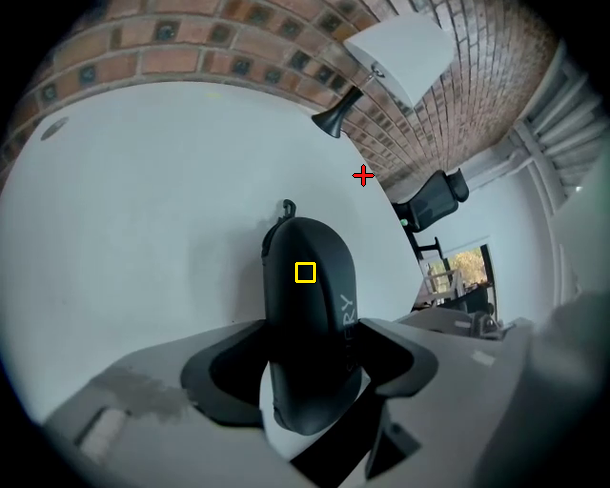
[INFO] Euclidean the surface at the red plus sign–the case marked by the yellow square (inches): 13.4
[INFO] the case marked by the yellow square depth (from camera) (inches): 3.7
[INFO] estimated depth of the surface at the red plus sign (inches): 13.0
